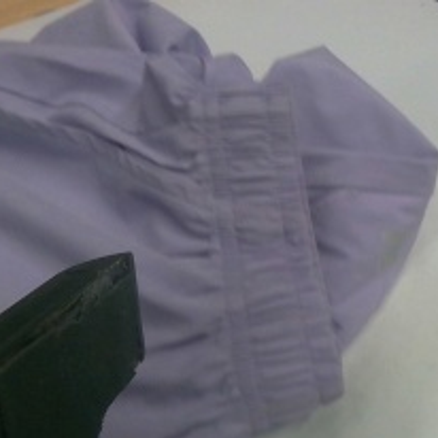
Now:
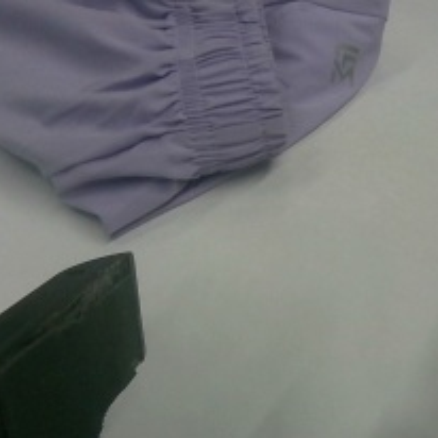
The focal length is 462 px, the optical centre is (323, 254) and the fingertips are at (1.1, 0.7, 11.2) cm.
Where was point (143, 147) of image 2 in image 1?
[195, 432]
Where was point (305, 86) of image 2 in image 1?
[350, 283]
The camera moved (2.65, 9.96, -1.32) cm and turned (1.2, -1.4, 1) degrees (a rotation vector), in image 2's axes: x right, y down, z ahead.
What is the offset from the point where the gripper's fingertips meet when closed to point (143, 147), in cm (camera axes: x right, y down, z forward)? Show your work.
Match in image 1: (195, 432)
Lens distortion: small
Corrected for the turn = (195, 432) rotated by (-1.2, 1.4, -1) degrees = (209, 444)
Disparity in y = 444 - 147 = 297 px
Pixels from centre = 444 - 254 = 190 px
Depth = (focal length × move down - pixels from centre × move ahead) / disparity = (462 × 9.96 - 190 × (-1.32)) / 297 = (4601.52 - (-250.8)) / 297 = 4852.32 / 297 = 16.3 cm
Right of the camera = (x - centre x) × depth / focal length = (143 - 323) × 16.3 / 462 = -6.4 cm
Down from the camera = (y - centre y) × depth / focal length = (147 - 254) × 16.3 / 462 = -3.8 cm
From the fingertips = (right, down, depth) - fingertips = (-6.4, -3.8, 16.3) - (1.1, 0.7, 11.2) = (-7.5, -4.5, 5.1) cm
Would the fingertips close on that exact spot? no
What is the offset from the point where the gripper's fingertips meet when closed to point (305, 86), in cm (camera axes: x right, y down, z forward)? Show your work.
Match in image 1: (350, 283)
Lens distortion: small
Corrected for the turn = (350, 283) rotated by (-1.2, 1.4, -1) degrees = (362, 292)
Disparity in y = 292 - 86 = 206 px
Pixels from centre = 292 - 254 = 38 px
Depth = (focal length × move down - pixels from centre × move ahead) / disparity = (462 × 9.96 - 38 × (-1.32)) / 206 = (4601.52 - (-50.16)) / 206 = 4651.68 / 206 = 22.6 cm
Right of the camera = (x - centre x) × depth / focal length = (305 - 323) × 22.6 / 462 = -0.9 cm
Down from the camera = (y - centre y) × depth / focal length = (86 - 254) × 22.6 / 462 = -8.2 cm
From the fingertips = (right, down, depth) - fingertips = (-0.9, -8.2, 22.6) - (1.1, 0.7, 11.2) = (-2.0, -8.9, 11.4) cm
Would the fingertips close on that exact spot? no
